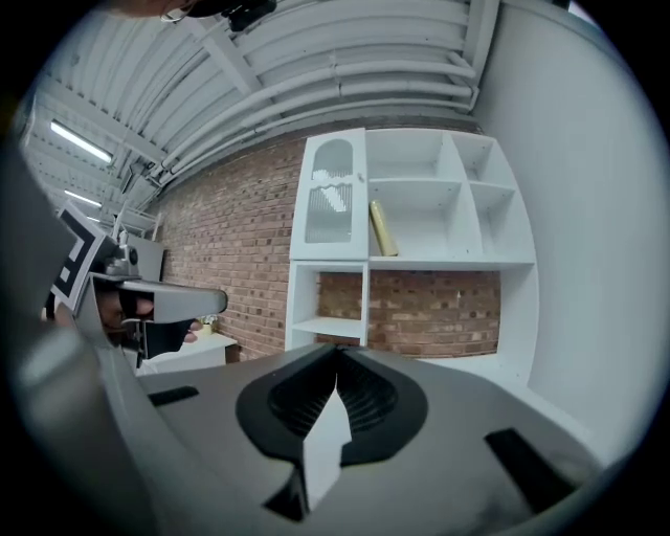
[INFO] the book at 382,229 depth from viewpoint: 55.2 cm
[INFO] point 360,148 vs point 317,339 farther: Point 317,339
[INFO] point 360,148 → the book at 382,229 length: 39.8 cm
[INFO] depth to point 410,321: 75.1 cm
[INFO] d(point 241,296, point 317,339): 63.6 cm
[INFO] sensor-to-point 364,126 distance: 101.5 cm
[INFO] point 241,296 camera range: 102.1 cm
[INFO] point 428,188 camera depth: 56.8 cm
